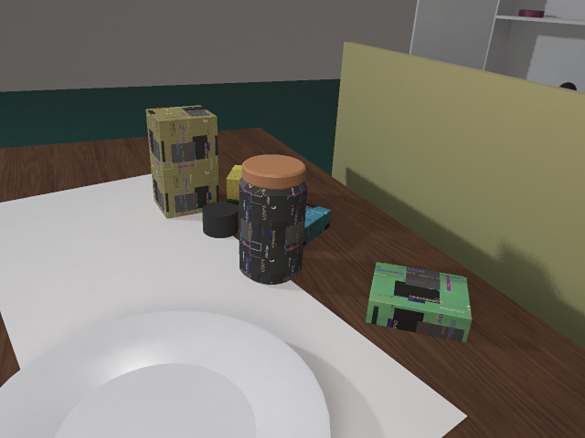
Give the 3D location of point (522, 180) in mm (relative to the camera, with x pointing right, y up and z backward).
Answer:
(348, 59, -709)

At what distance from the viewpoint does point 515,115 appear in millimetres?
702

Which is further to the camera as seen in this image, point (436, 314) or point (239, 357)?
point (436, 314)

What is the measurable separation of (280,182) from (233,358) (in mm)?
166

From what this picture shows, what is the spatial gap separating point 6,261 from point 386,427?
1.431 feet

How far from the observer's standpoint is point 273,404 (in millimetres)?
348

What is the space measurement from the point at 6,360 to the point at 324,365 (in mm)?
264

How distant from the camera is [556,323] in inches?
27.39

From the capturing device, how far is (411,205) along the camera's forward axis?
0.95 m

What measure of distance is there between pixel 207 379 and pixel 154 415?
49mm

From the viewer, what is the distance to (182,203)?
631mm

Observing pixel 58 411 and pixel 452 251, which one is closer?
pixel 58 411

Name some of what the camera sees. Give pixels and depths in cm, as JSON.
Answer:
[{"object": "jar", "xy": [271, 218], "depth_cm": 46.1}, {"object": "cap", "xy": [220, 219], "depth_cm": 57.8}, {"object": "box", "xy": [420, 301], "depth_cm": 44.2}]

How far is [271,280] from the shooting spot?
494mm

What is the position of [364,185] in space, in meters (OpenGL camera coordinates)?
(0.168, 0.078, -1.094)

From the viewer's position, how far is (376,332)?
44.2 centimetres

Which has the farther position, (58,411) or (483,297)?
(483,297)

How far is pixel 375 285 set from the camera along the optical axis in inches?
18.25
